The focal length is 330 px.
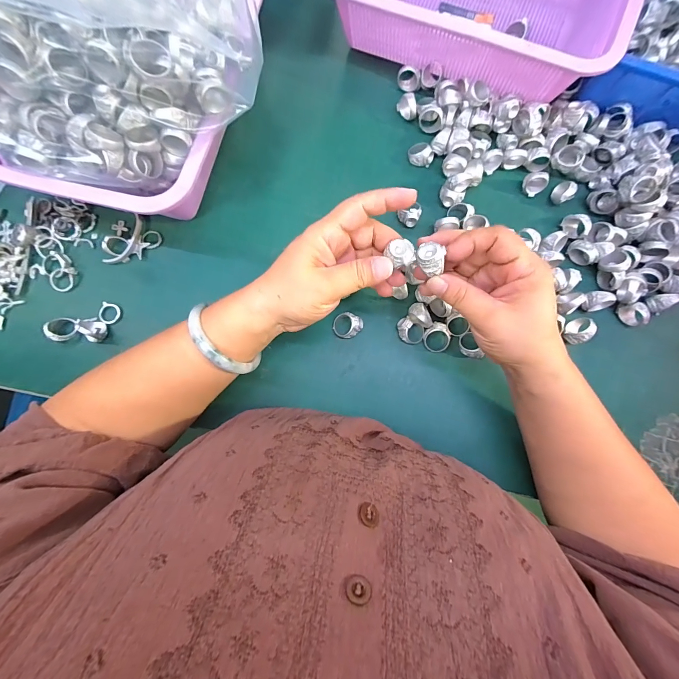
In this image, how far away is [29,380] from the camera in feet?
1.072

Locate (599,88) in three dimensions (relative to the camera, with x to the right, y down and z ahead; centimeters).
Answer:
(28.1, -27.1, 33.1)

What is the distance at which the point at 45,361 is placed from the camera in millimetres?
328

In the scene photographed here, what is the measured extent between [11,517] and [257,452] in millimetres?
118

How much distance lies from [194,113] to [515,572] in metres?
0.397

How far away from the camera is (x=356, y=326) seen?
31.3cm

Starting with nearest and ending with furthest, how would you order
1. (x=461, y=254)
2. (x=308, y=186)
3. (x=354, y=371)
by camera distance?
1. (x=461, y=254)
2. (x=354, y=371)
3. (x=308, y=186)

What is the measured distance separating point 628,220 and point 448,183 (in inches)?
7.31

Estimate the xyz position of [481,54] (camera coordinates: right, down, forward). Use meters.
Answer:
(0.152, -0.303, 0.327)

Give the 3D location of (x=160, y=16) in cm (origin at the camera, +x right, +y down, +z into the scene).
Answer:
(-13.7, -24.8, 24.2)

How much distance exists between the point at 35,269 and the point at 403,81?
441 mm

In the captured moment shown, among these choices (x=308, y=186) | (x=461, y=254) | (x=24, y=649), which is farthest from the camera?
(x=308, y=186)

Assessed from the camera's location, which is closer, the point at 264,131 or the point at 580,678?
the point at 580,678

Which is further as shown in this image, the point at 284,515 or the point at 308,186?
the point at 308,186

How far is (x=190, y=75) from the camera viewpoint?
246 millimetres

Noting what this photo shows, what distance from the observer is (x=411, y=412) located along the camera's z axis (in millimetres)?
326

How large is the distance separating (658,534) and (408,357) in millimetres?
223

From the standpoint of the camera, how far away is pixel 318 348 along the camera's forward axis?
1.081 feet

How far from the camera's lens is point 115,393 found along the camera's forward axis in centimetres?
24.4

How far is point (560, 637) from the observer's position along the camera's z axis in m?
0.159

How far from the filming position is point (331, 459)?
217mm

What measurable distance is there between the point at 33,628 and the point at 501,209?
0.447 metres

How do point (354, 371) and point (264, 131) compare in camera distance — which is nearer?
point (354, 371)
